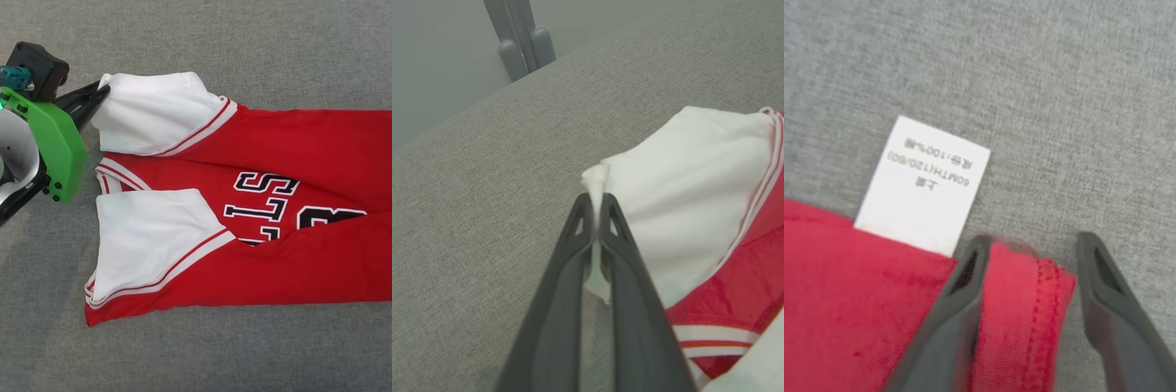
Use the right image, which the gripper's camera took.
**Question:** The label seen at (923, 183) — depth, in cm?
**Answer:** 9.8 centimetres

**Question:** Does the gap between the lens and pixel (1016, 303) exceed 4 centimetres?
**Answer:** Yes

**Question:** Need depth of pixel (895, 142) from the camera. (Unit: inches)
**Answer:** 3.9 inches

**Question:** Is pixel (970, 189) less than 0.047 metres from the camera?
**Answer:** No

